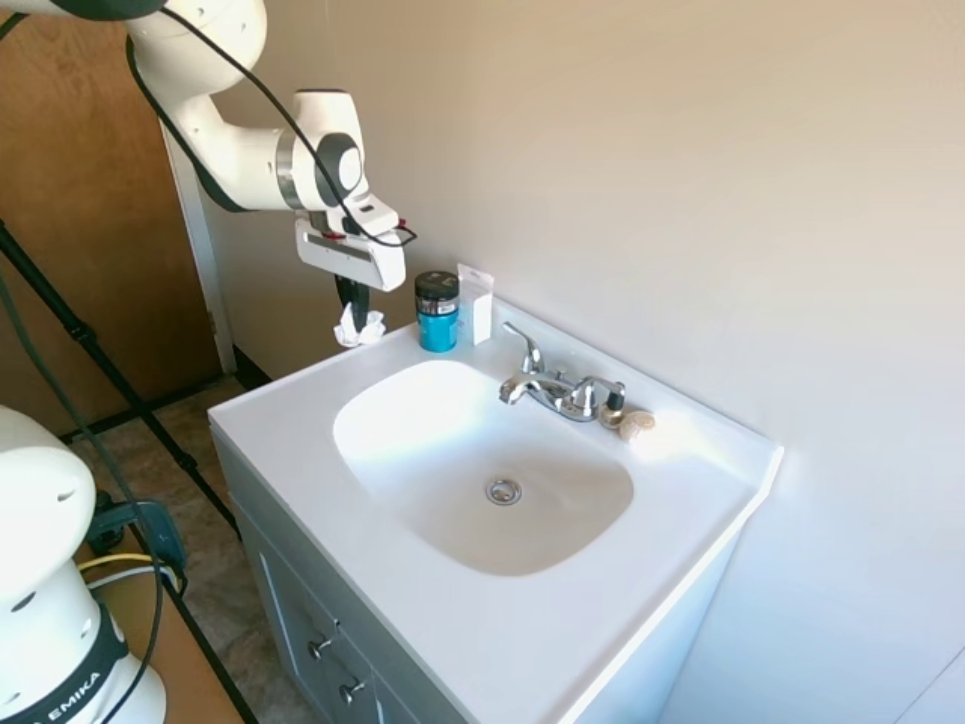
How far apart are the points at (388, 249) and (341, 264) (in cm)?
9.8
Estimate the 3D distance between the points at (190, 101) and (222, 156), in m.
0.120
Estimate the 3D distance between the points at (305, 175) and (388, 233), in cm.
15.8
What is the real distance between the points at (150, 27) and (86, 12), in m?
0.142
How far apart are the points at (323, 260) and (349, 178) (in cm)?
19.8
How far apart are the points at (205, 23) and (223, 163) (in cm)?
23.6
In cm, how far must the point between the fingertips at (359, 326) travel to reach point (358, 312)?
3.8
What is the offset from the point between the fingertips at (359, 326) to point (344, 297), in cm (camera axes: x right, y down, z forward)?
-1.7, -4.2, -2.9
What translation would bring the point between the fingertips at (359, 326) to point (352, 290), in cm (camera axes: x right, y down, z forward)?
-0.1, -5.1, -5.1
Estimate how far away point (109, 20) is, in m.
0.337
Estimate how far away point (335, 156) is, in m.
0.685
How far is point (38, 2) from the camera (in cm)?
32.5
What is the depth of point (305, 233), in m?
0.887
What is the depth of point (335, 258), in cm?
86.6
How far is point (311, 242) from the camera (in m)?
0.887
